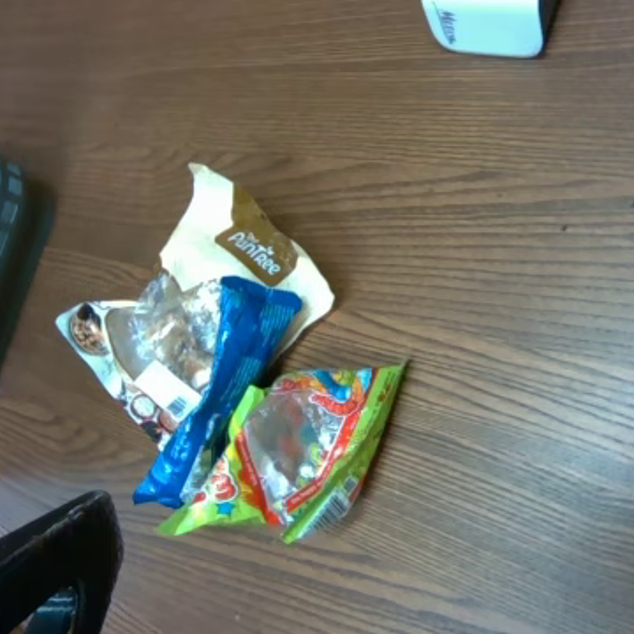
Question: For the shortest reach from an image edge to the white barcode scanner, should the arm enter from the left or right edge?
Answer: Right.

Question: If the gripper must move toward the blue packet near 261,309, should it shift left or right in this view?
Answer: Left.

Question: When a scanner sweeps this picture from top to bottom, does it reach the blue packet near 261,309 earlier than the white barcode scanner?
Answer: No.

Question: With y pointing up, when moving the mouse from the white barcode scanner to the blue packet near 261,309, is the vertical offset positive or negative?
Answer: Negative.

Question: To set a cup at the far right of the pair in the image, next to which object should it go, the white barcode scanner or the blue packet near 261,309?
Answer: The white barcode scanner.

